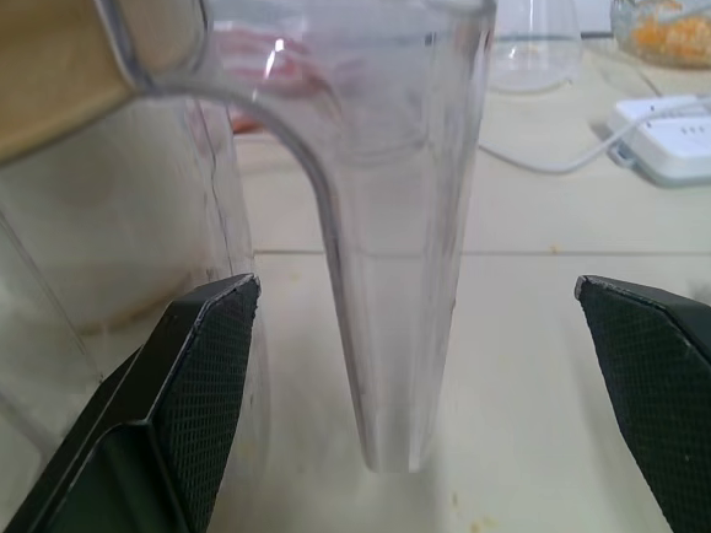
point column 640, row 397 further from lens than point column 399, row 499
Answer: No.
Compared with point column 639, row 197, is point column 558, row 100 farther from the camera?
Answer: Yes.
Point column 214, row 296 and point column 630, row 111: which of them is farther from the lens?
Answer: Point column 630, row 111 sits farther back.
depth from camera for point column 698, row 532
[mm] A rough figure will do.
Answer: Somewhere near 67 mm.
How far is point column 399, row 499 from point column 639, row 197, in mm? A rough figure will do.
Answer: I'd say 256 mm.
